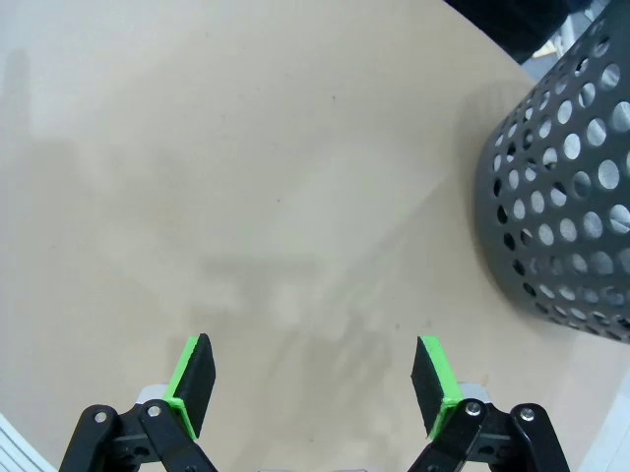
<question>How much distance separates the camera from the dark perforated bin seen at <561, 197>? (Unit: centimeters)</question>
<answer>Roughly 16.3 centimeters from the viewpoint.</answer>
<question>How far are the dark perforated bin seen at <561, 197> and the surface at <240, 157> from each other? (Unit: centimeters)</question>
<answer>I get 21.1 centimeters.</answer>
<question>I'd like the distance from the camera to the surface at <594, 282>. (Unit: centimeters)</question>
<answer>About 15.6 centimeters.</answer>
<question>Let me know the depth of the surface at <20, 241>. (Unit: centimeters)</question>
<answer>About 21.0 centimeters from the camera.</answer>
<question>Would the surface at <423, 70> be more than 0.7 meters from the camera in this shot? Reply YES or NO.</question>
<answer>NO</answer>
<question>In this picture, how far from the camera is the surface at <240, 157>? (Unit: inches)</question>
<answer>I'd say 9.8 inches.</answer>
